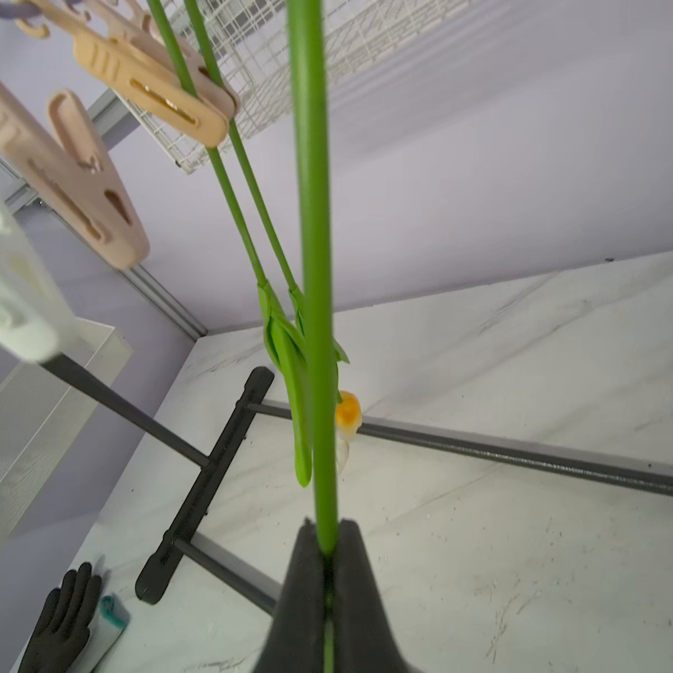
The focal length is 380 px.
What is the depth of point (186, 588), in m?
0.452
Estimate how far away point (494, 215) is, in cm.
44.5
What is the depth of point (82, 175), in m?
0.123
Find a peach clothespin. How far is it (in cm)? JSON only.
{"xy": [113, 59], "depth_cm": 14.9}
